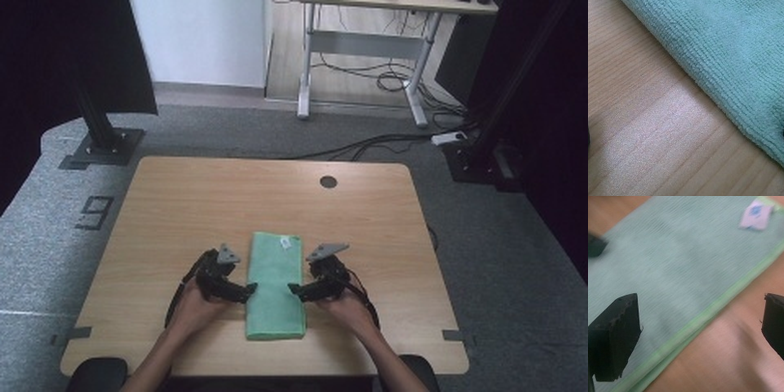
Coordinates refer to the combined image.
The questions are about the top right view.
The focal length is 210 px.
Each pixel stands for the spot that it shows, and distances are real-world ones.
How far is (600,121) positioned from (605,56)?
0.038 meters

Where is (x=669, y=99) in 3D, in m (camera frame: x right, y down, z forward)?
(-0.008, 0.001, 0.105)

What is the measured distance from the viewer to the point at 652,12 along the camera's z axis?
0.102 meters

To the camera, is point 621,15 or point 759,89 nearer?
point 759,89

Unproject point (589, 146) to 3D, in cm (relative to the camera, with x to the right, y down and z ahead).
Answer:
(-4.4, 2.2, 9.1)

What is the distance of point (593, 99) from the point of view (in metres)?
0.101

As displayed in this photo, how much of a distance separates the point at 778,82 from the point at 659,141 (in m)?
0.063

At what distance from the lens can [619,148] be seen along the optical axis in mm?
92

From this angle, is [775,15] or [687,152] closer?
[687,152]

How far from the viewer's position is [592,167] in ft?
0.286

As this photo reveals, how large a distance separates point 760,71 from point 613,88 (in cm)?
7.4

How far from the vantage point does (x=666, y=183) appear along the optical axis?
0.088 metres

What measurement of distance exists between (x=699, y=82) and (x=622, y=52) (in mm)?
48

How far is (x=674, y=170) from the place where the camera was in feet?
0.296

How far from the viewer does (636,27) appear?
0.403ft

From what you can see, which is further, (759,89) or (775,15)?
(775,15)

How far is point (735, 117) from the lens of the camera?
0.308ft

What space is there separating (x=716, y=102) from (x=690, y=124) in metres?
0.016

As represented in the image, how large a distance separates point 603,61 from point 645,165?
0.060 meters

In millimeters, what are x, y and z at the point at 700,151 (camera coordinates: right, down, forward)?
(6, 24, 95)

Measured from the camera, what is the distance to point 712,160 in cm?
9.3
